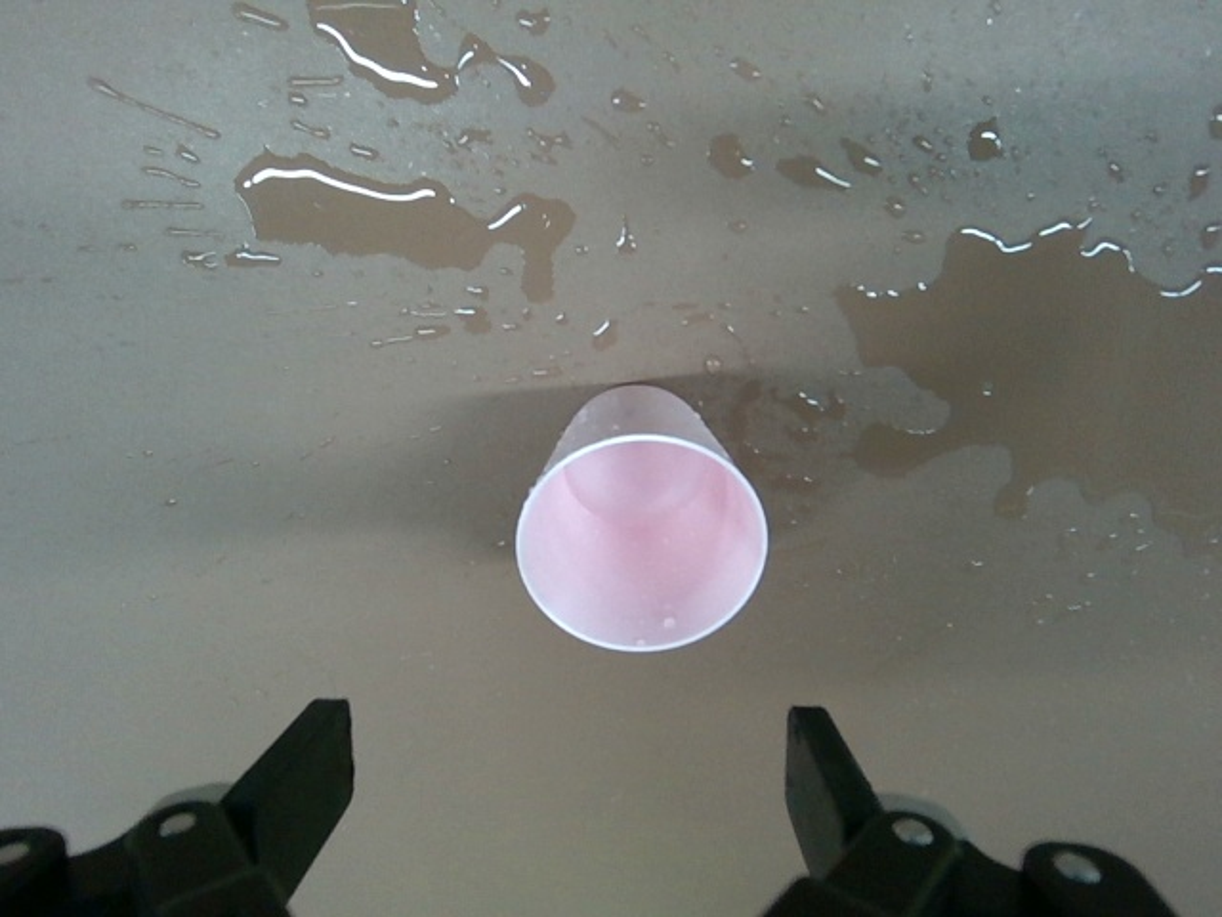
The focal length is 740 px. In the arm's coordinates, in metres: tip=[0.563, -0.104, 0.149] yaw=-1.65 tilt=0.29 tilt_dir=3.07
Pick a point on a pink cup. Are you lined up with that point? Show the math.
Pink cup: at (642, 526)
Spot straight below the gripper: (590, 477)
Gap right in the picture ≈ 0.021 m
Gap up in the picture ≈ -0.018 m
Picture right, in the arm's axes = (cos(yaw), sin(yaw)) = (cos(-1.65), sin(-1.65)) = (-0.079, -0.997)
Picture up, in the arm's axes = (-sin(yaw), cos(yaw)) = (0.997, -0.079)
Move = gap right × picture right + gap up × picture up = 0.021 × (-0.079, -0.997) + (-0.018) × (0.997, -0.079) = (-0.020, -0.020) m
Target = tip + move = (0.563, -0.104) + (-0.020, -0.020) = (0.543, -0.124) m
Length of the move = √((-0.020)² + (-0.020)²) = 0.028 m
Lined up (within 0.02 m)? 0.028 ≥ 0.02, so no
